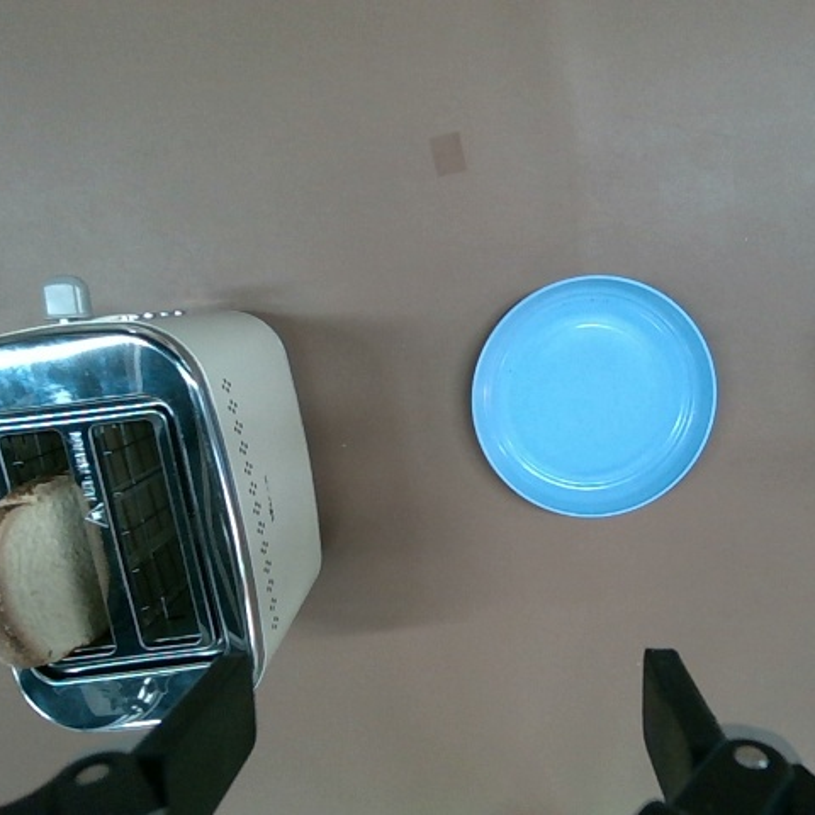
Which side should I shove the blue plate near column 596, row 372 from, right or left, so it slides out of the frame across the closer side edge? left
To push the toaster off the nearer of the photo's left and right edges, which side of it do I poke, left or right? right
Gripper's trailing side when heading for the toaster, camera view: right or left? right
